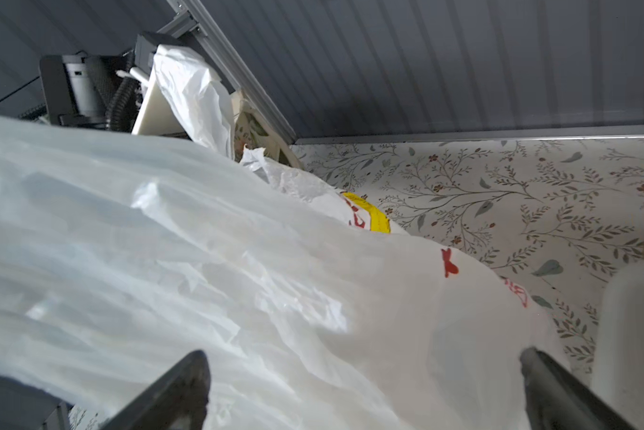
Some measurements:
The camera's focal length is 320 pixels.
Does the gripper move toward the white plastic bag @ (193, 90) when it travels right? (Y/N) N
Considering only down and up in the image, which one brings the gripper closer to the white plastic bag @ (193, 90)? up
